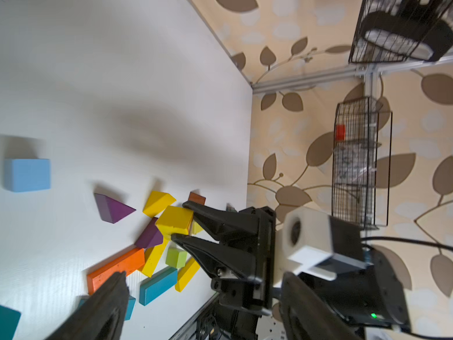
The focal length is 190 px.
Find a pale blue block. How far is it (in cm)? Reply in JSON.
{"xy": [27, 172], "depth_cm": 18.7}
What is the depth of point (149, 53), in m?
0.350
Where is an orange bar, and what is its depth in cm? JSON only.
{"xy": [128, 262], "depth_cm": 30.9}
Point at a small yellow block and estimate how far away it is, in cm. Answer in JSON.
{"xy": [174, 221], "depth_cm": 19.2}
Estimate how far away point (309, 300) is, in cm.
7.4
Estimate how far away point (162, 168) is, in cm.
38.7
